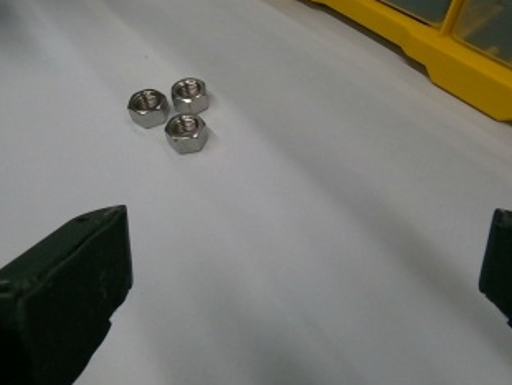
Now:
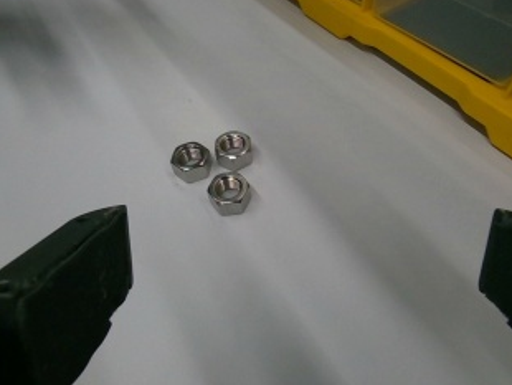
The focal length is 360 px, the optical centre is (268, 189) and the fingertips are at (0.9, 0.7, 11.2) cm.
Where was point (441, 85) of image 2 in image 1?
[385, 32]
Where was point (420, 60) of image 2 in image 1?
[364, 10]
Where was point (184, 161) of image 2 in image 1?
[141, 106]
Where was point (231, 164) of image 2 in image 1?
[188, 109]
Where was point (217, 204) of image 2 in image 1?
[174, 141]
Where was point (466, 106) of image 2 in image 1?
[408, 49]
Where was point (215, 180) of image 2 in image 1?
[172, 120]
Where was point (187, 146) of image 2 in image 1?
[143, 93]
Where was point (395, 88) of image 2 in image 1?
[344, 39]
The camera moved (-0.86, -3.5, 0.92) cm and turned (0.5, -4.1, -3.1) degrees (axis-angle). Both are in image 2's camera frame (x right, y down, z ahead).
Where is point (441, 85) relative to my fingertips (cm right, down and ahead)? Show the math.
Same point in image 1: (385, 32)
Lens distortion: small
With the camera's turn undone = (385, 32) rotated by (-0.5, 4.1, 3.1) degrees = (422, 39)
Parallax in y = 39 - 85 = -46 px
Pixels from centre = 39 - 189 = -150 px
Depth = (focal length * move down - pixels from centre * move ahead) / parallax = (360 * (-3.5) - (-150) * 0.92) / (-46) = (-1260 - (-138)) / (-46) = -1122 / (-46) = 24.4 cm
Right of the camera = (x - centre x) * depth / focal length = (441 - 268) * 24.4 / 360 = 11.7 cm
Down from the camera = (y - centre y) * depth / focal length = (85 - 189) * 24.4 / 360 = -7.0 cm
From the fingertips = (right, down, depth) - fingertips = (11.7, -7.0, 24.4) - (0.9, 0.7, 11.2) = (10.8, -7.7, 13.2) cm
Would closing now pinch that exact spot? no
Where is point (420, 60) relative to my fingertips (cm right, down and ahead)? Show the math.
Same point in image 1: (364, 10)
Lens distortion: small
With the camera's turn undone = (364, 10) rotated by (-0.5, 4.1, 3.1) degrees = (401, 16)
Parallax in y = 16 - 60 = -44 px
Pixels from centre = 16 - 189 = -173 px
Depth = (focal length * move down - pixels from centre * move ahead) / parallax = (360 * (-3.5) - (-173) * 0.92) / (-44) = (-1260 - (-159.16)) / (-44) = -1100.84 / (-44) = 25.0 cm
Right of the camera = (x - centre x) * depth / focal length = (420 - 268) * 25.0 / 360 = 10.6 cm
Down from the camera = (y - centre y) * depth / focal length = (60 - 189) * 25.0 / 360 = -9.0 cm
From the fingertips = (right, down, depth) - fingertips = (10.6, -9.0, 25.0) - (0.9, 0.7, 11.2) = (9.7, -9.7, 13.8) cm
Would closing now pinch that exact spot? no
